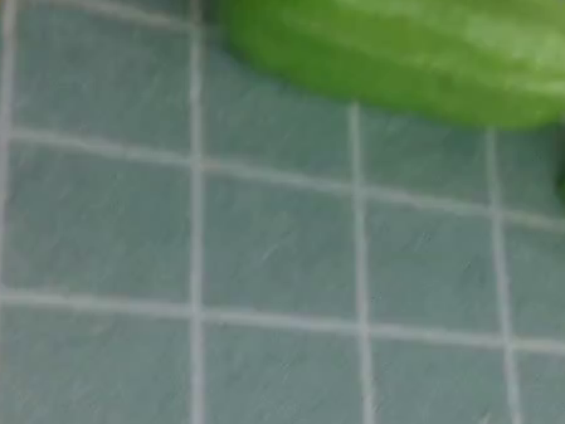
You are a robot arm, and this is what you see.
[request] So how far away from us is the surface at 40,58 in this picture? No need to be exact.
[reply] 29 cm
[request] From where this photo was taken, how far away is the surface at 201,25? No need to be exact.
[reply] 33 cm
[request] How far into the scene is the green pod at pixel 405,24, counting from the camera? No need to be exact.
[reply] 29 cm
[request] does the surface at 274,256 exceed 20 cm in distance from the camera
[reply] Yes
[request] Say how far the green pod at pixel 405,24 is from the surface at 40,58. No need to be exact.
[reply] 9 cm
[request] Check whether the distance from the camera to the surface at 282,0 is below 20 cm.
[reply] No
